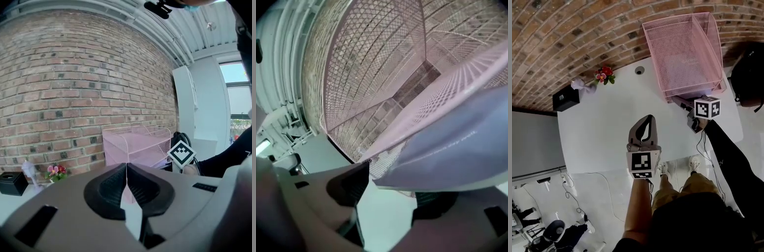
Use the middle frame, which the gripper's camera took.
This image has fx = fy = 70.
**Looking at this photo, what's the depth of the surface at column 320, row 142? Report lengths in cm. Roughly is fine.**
89 centimetres.

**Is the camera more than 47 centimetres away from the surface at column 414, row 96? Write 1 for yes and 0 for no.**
0

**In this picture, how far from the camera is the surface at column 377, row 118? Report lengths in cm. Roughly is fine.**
46 centimetres.

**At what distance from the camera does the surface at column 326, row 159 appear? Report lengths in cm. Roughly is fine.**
83 centimetres.

